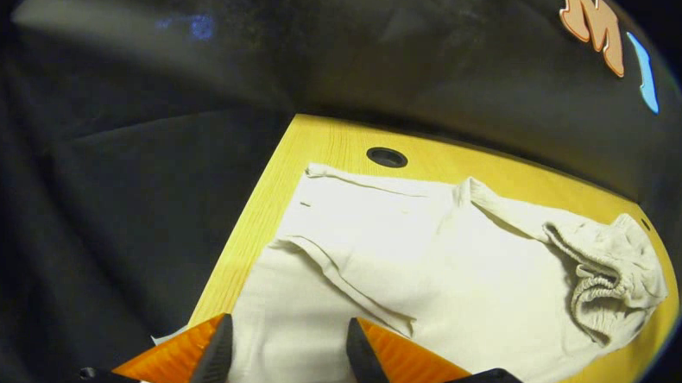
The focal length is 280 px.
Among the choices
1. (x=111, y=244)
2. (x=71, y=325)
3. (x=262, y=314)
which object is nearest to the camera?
(x=262, y=314)

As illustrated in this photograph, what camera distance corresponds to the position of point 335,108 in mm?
405

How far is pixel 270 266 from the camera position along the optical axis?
0.525 feet

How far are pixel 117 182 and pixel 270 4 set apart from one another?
0.35 metres

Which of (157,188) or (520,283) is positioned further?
(157,188)

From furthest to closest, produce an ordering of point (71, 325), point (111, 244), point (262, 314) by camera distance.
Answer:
point (111, 244) > point (71, 325) > point (262, 314)

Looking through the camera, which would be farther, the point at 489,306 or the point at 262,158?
the point at 262,158

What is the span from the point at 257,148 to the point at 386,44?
26.2 cm

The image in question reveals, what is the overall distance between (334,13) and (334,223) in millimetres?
310

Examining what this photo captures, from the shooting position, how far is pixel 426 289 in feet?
0.52

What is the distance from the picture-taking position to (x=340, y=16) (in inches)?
11.79

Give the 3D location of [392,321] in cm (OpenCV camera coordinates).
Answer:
(3.2, 8.2, 13.9)

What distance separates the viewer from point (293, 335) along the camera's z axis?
0.12m

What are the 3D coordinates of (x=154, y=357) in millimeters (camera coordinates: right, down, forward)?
(-71, 75, 71)

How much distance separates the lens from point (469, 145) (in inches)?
16.77

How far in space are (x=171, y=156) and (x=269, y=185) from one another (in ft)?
0.66

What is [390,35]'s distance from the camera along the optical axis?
12.46 inches

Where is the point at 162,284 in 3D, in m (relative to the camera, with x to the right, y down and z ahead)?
(-0.307, 0.183, 0.383)

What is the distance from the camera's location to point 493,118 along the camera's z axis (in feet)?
1.31

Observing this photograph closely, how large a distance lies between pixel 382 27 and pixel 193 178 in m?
0.37

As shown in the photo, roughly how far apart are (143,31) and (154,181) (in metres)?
0.25

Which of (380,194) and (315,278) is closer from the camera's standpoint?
(315,278)

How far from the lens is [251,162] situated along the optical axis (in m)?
0.41
